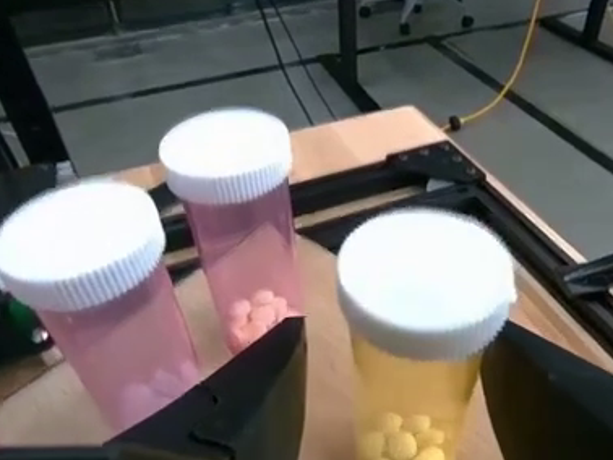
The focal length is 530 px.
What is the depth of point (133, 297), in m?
0.088
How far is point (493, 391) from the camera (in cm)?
9.6
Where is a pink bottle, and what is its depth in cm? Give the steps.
Position in the image: (78, 243)
Edge pixels: (52, 337), (161, 255)
Span in pixels = √((161 - 52)² + (337 - 255)²) = 136 px
Actual span ≈ 2.3 cm
Distance from the camera = focal length · actual span / span in pixels = 530 · 2.3 / 136 = 9.0 cm
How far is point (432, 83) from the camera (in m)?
2.475
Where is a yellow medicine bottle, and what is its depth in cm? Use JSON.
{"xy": [425, 263], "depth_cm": 7.9}
